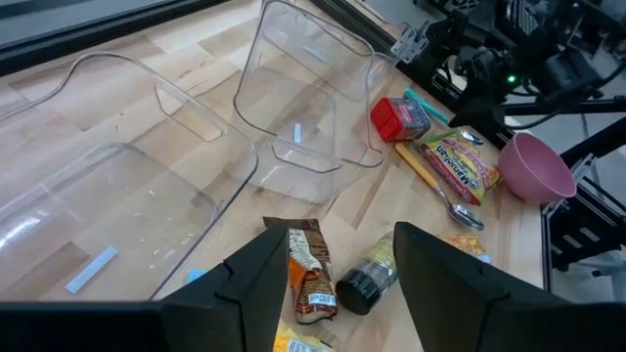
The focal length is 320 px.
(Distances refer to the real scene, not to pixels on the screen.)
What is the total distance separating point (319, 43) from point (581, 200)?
0.672 m

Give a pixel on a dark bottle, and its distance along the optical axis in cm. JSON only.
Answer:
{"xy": [367, 282], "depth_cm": 32.7}

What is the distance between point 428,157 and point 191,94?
1.278ft

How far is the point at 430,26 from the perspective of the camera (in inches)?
25.84

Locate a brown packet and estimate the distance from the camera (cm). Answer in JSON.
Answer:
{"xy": [308, 279], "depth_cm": 31.3}

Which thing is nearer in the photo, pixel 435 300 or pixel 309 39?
pixel 435 300

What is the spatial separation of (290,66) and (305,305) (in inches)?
15.47

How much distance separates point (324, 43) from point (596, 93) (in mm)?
442

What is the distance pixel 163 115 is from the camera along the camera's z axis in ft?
1.251

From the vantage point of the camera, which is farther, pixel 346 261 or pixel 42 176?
pixel 346 261

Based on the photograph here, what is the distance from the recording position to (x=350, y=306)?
333 mm

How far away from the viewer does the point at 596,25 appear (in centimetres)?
41.2

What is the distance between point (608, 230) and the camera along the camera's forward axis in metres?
0.698

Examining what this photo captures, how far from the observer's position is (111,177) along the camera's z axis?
31.7cm

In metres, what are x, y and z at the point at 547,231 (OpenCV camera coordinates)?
(0.447, 0.101, 0.606)

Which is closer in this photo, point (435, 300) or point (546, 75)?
point (435, 300)

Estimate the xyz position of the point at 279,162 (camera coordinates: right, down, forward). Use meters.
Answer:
(-0.037, -0.016, 0.322)

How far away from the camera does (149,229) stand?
1.003 ft

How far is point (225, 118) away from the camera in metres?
0.421
